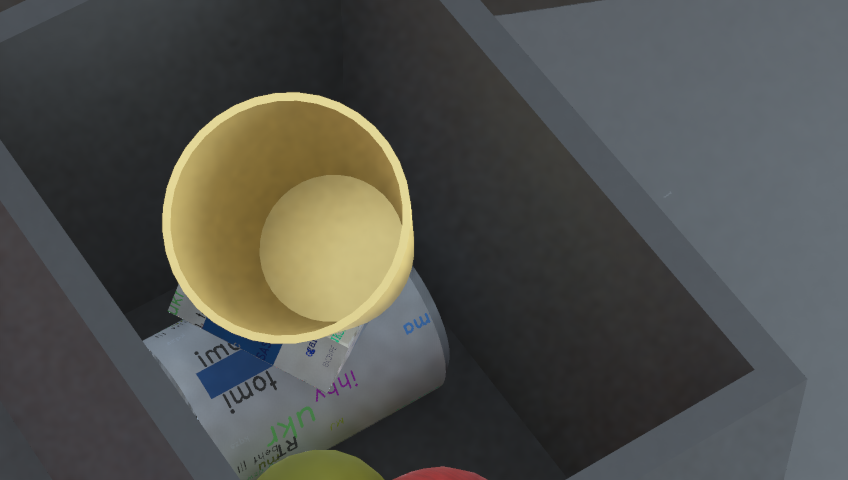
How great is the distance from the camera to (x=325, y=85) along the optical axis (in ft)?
3.824

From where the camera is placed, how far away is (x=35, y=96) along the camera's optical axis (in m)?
1.053

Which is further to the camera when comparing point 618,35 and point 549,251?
point 618,35

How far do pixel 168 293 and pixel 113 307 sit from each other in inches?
10.38

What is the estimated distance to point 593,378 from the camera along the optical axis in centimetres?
107.6

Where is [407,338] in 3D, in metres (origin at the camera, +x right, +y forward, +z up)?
(-0.007, 1.118, -0.041)

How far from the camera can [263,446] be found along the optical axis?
1.100m

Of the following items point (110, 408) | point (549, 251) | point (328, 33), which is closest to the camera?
point (110, 408)

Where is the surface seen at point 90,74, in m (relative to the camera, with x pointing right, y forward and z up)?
(-0.133, 1.064, 0.066)

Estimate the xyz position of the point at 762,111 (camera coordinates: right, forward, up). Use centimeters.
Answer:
(16.2, 127.8, 6.1)

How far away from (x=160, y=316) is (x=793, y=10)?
35.2cm

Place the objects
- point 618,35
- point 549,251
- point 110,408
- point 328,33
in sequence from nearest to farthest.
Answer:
point 110,408, point 549,251, point 328,33, point 618,35

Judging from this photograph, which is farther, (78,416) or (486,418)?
(486,418)

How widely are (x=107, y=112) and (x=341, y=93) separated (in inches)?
5.08

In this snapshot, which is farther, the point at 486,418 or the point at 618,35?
the point at 618,35

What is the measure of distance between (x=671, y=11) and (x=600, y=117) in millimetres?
76

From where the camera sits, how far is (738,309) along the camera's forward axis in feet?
3.117

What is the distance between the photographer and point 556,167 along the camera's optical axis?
1007 mm

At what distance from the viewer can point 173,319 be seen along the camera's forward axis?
3.951ft

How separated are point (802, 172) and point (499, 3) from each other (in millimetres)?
331

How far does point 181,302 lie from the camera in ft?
3.446

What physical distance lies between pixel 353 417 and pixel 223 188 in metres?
0.162

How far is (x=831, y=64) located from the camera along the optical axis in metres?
1.294
